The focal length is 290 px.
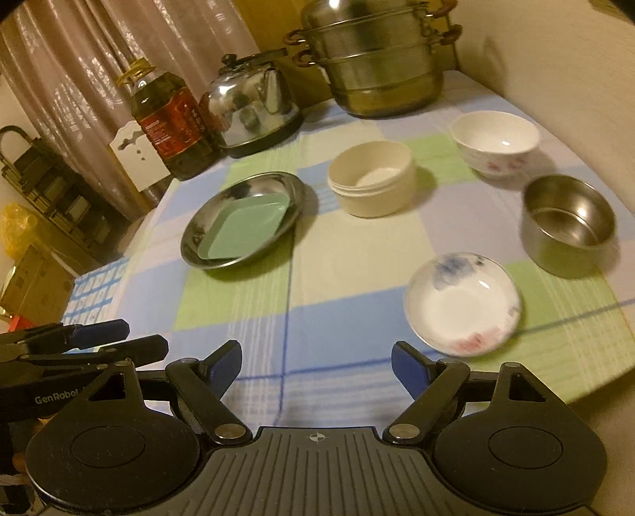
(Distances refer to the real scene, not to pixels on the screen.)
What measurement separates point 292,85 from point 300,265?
59.0 cm

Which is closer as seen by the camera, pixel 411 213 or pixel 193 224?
pixel 411 213

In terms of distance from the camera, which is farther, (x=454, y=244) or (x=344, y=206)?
(x=344, y=206)

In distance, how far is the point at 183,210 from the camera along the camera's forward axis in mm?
600

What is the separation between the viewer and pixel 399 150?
371mm

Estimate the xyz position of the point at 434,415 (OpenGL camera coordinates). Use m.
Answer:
(0.029, -0.034, -0.062)

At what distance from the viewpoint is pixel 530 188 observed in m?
0.245

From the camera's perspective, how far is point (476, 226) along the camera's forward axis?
300mm

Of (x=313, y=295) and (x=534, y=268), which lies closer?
(x=534, y=268)

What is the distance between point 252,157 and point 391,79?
1.148 ft

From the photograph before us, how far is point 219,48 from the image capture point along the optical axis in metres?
1.210

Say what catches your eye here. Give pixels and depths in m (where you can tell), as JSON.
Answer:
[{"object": "cream bowl", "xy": [371, 185]}, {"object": "steel bowl", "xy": [568, 224], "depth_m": 0.244}, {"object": "round steel plate", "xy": [191, 242], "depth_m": 0.452}, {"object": "small flowered dish", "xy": [462, 304], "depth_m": 0.249}, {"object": "white flowered bowl", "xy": [496, 145]}, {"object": "square green plate", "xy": [244, 229], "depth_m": 0.458}]

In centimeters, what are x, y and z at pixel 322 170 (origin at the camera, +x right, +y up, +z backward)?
(1.3, 17.6, -48.7)

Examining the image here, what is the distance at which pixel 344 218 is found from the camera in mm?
387

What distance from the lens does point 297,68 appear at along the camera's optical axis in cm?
64.2

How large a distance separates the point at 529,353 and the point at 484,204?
193mm

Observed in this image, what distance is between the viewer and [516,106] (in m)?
0.434

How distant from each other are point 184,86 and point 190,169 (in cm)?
22.2
